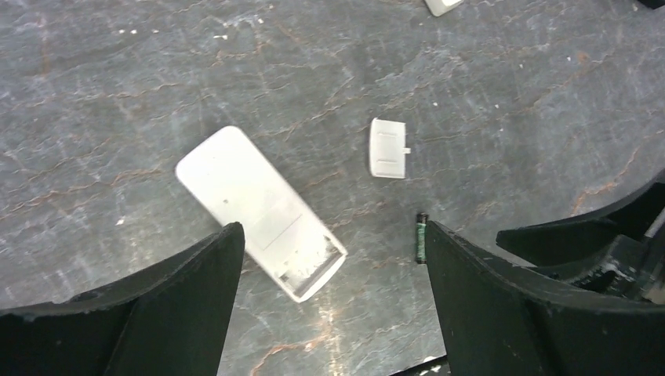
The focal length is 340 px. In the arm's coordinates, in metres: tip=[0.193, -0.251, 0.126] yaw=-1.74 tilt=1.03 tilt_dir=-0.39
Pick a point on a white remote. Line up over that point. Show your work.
White remote: pixel (259, 211)
Where the gripper would land: (288, 229)
Error right in the image: about -0.021 m
Error up in the image: about 0.012 m
Image right, in the arm's axes = (cos(yaw), sin(yaw)) = (cos(-1.74), sin(-1.74)) = (-0.168, -0.986)
Image up, in the arm's axes = (-sin(yaw), cos(yaw)) = (0.986, -0.168)
Move = error right * image right + error up * image up = -0.021 * (-0.168, -0.986) + 0.012 * (0.986, -0.168) = (0.015, 0.019) m
New position = tip + move = (0.193, -0.251) + (0.015, 0.019) = (0.208, -0.232) m
Length of the move = sqrt(0.015^2 + 0.019^2) = 0.024 m
Lined up before moving (within 0.02 m)? 0.024 >= 0.02, so no
